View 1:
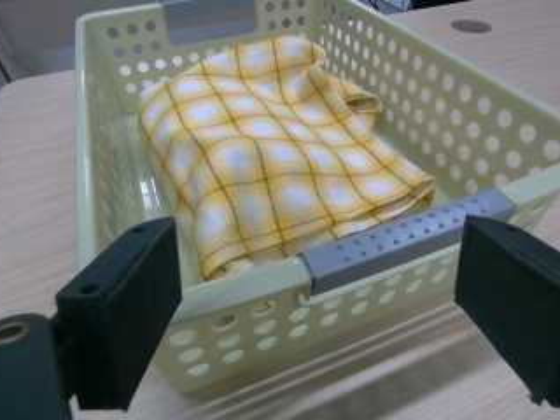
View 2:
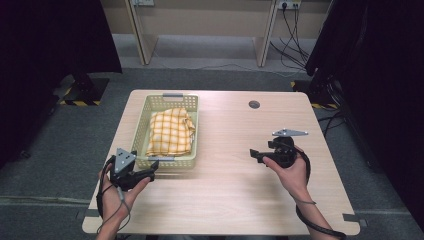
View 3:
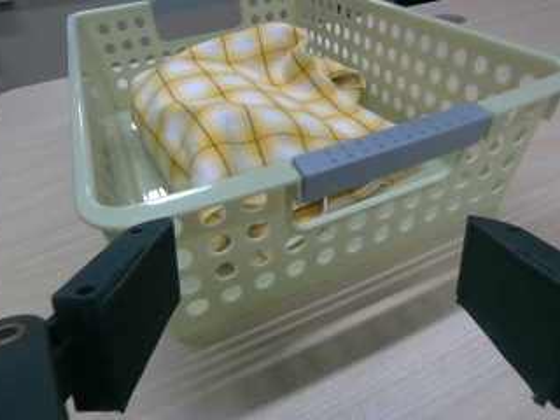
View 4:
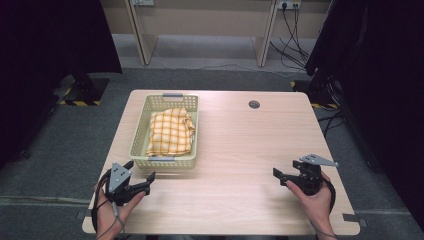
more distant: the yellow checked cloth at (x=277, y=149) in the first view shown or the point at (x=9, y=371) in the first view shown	The yellow checked cloth at (x=277, y=149) in the first view shown.
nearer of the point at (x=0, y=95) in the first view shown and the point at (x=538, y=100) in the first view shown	The point at (x=538, y=100) in the first view shown.
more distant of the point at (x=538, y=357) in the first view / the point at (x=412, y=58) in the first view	The point at (x=412, y=58) in the first view.
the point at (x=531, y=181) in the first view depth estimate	14 centimetres.
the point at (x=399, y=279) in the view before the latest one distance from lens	19 centimetres.
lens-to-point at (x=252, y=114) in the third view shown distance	22 centimetres.
